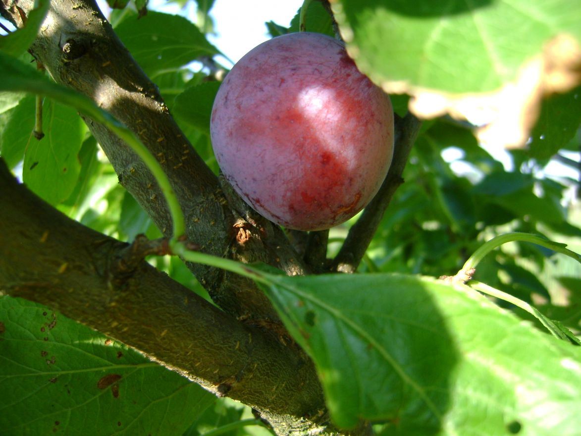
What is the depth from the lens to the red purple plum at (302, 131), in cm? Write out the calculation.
Edge pixels: (302, 31), (302, 231)
Actual size across the line of sight ≈ 4.8 cm
Apparent size = 231 − 31 = 200 px
Focal length ≈ 420 px
Depth = focal length × actual size ÷ apparent size = 420 × 4.8 ÷ 200 = 10.1 cm
